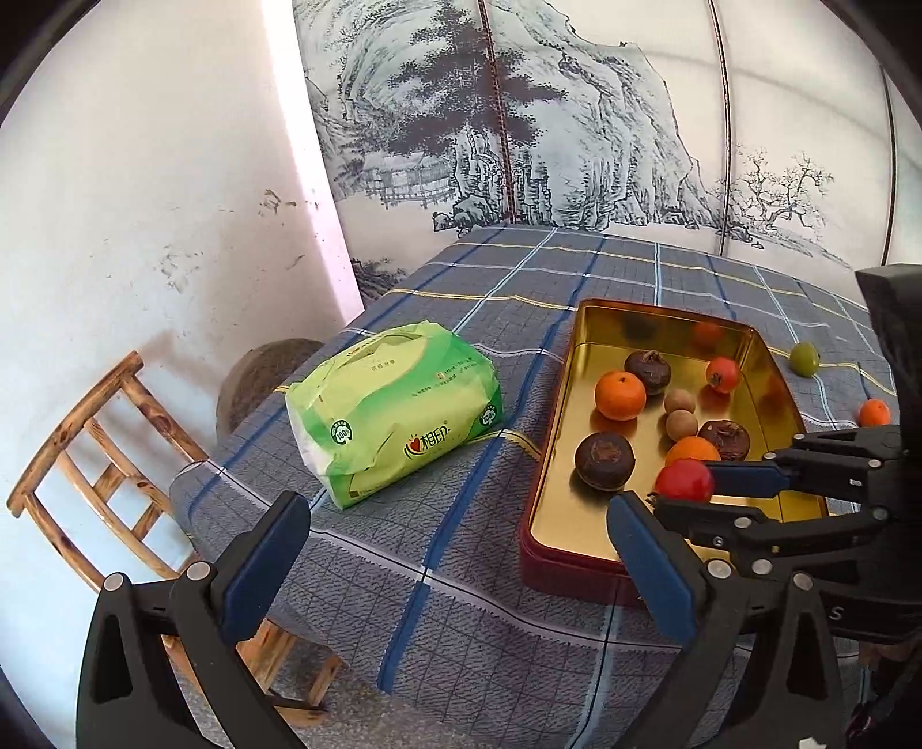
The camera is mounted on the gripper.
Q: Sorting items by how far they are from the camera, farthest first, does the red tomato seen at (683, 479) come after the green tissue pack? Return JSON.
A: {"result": "yes"}
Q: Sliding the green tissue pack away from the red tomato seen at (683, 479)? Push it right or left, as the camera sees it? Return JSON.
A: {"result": "left"}
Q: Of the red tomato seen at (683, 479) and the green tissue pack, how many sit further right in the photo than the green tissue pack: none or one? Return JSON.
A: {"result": "one"}
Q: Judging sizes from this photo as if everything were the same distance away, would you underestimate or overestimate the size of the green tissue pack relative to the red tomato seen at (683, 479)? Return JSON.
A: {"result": "underestimate"}
